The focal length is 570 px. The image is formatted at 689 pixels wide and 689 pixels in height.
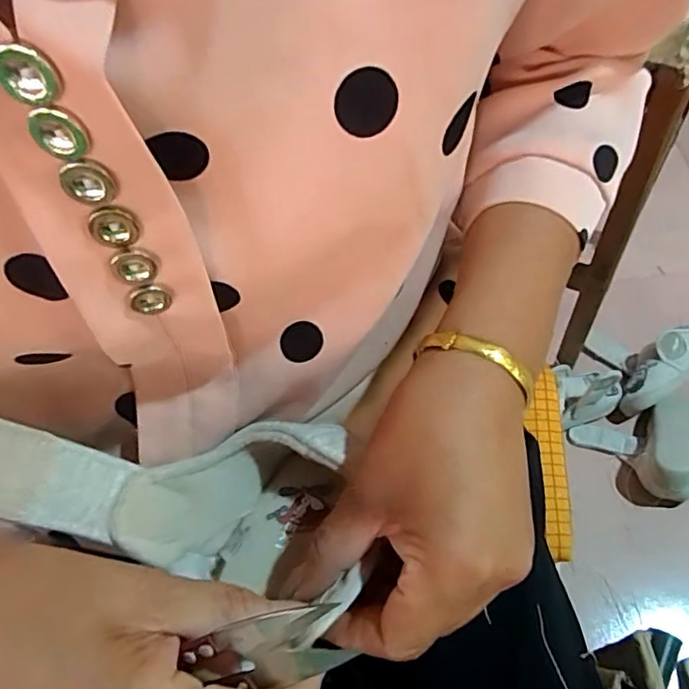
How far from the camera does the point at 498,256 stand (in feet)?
0.754

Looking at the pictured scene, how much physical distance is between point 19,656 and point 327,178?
16.3 cm

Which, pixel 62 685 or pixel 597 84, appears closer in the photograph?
pixel 62 685

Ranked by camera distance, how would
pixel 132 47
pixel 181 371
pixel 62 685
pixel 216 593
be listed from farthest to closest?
pixel 181 371 > pixel 216 593 > pixel 62 685 > pixel 132 47

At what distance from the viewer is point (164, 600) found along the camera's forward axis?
187 mm

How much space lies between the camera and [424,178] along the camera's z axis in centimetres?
18.2

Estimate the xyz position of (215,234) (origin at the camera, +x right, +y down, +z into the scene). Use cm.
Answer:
(-3.8, -3.2, 18.3)

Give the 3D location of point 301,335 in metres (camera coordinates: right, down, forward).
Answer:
(-0.016, -0.003, 0.230)

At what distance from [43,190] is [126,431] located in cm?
12.7

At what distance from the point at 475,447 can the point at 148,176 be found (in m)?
0.128

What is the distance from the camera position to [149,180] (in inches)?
6.21

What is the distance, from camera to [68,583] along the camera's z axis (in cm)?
18.0

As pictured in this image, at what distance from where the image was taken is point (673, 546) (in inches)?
24.96

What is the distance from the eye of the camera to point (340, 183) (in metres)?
0.178

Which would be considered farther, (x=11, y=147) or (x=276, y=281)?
(x=276, y=281)

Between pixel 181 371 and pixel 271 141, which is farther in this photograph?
pixel 181 371

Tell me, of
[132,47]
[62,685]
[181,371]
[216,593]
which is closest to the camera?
[132,47]

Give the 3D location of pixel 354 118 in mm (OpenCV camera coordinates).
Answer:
(4, -62, 168)

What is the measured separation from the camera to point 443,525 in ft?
0.582

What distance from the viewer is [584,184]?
0.247 m

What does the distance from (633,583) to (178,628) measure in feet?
2.000

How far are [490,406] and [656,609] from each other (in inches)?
22.24

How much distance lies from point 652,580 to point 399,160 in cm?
64.6
